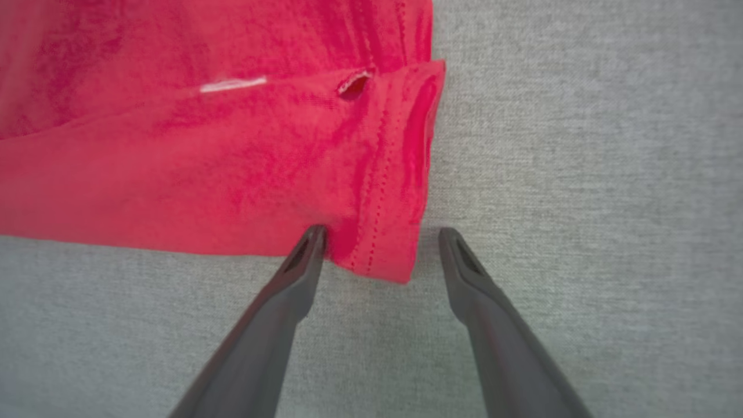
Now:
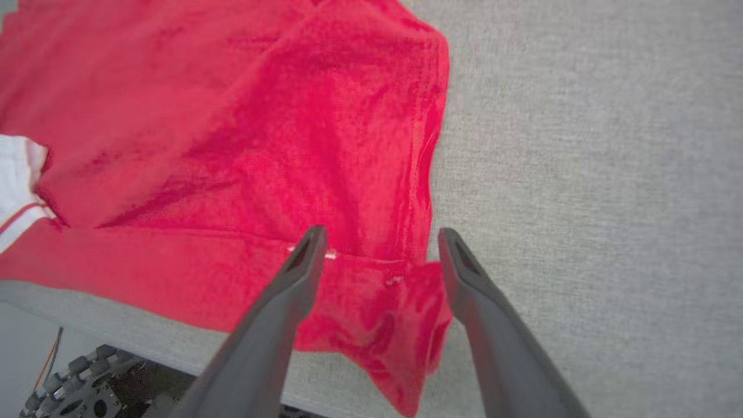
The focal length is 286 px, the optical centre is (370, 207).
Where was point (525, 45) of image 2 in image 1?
[519, 42]
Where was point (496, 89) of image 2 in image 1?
[481, 118]
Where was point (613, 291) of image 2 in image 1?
[657, 395]
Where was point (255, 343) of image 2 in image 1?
on the gripper
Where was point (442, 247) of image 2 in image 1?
on the gripper
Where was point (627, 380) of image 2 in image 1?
out of view
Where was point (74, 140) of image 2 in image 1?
out of view
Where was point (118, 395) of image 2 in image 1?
out of view
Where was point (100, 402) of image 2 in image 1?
out of view
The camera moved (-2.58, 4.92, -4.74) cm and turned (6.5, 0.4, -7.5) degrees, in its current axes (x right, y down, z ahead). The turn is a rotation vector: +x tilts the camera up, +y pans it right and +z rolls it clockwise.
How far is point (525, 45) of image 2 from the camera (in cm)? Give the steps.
Match in image 1: (519, 42)
Lens distortion: small
Without the rotation = (519, 42) rotated by (-6.5, -0.4, 7.5) degrees = (526, 102)
Shift in y = 102 - 45 = 57 px
Pixels from centre = 102 - 207 = -105 px
Depth = (focal length * move down - pixels from centre * move ahead) / shift = (286 * 4.92 - (-105) * (-4.74)) / 57 = (1407.12 - 497.7) / 57 = 909.42 / 57 = 16.0 cm
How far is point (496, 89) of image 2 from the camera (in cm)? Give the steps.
Match in image 1: (481, 118)
Lens distortion: small
Without the rotation = (481, 118) rotated by (-6.5, -0.4, 7.5) degrees = (484, 167)
Shift in y = 167 - 89 = 78 px
Pixels from centre = 167 - 207 = -40 px
Depth = (focal length * move down - pixels from centre * move ahead) / shift = (286 * 4.92 - (-40) * (-4.74)) / 78 = (1407.12 - 189.6) / 78 = 1217.52 / 78 = 15.6 cm
